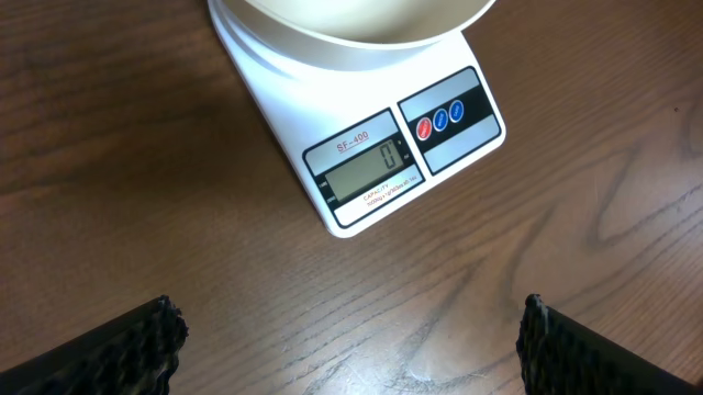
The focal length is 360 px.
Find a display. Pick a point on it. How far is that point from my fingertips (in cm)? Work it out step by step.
Where the fingertips would meet: pixel (350, 324), depth ~ 9.5 cm
Display: pixel (379, 160), depth ~ 23.1 cm
Forward = object depth - fingertip depth = 23.1 - 9.5 = 13.6 cm
Right of the fingertips ~ 1.7 cm
Down from the fingertips ~ -5.8 cm
Total distance = sqrt(forward**2 + right**2 + down**2) = sqrt(13.6**2 + 1.7**2 + (-5.8)**2) = 14.9 cm
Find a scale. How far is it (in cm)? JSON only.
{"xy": [381, 130], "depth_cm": 23.2}
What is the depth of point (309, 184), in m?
0.216
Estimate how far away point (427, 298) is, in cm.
24.7
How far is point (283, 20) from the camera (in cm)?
13.7
